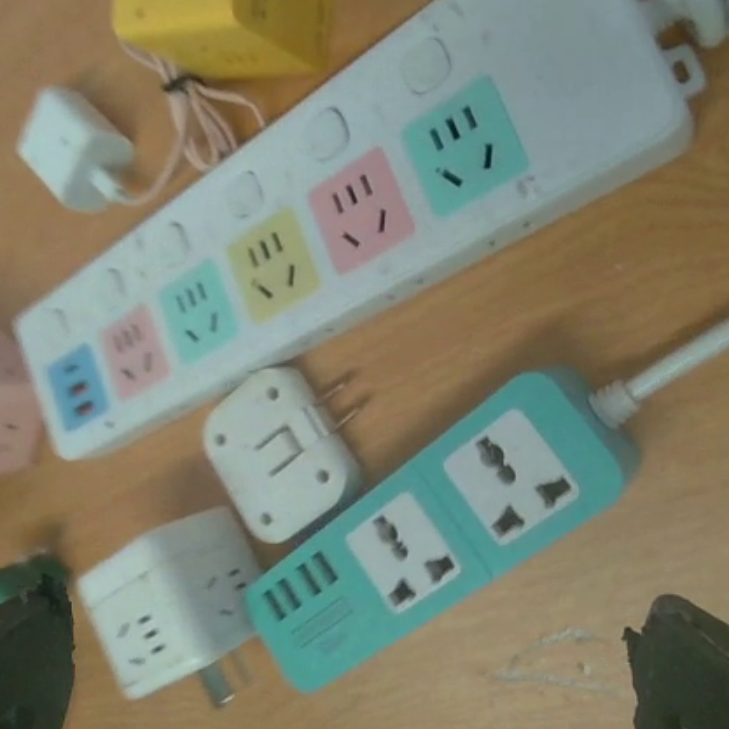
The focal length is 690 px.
**Question:** Tearing strips off a print of this image starting at its top, which of the white charger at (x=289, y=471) or the yellow cube socket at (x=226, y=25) is torn away first?
**Answer:** the yellow cube socket

**Question:** Does the yellow cube socket lie within pixel columns 0 to width / 2?
**Answer:** yes

**Question:** In the unaltered camera image, is the yellow cube socket to the left or right of the gripper?
**Answer:** left

